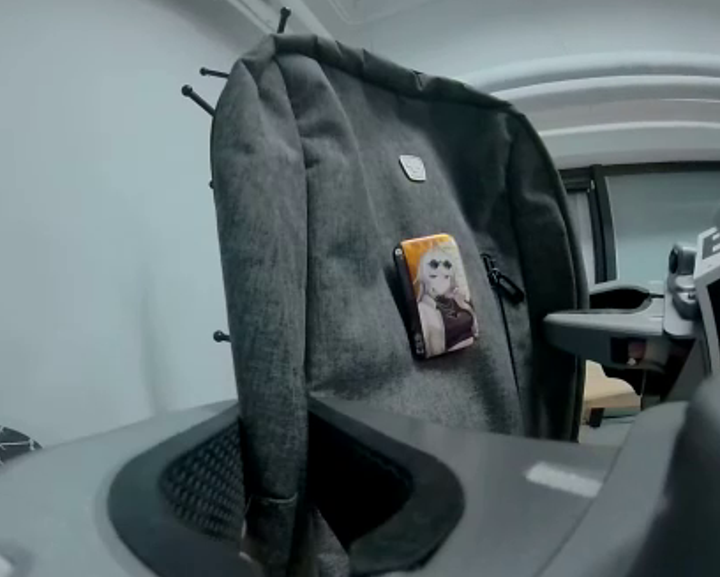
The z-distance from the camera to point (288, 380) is 0.086 m.
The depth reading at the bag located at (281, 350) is 0.086 m.
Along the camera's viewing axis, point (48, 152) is 0.423 m out.
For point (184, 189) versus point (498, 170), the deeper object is point (184, 189).
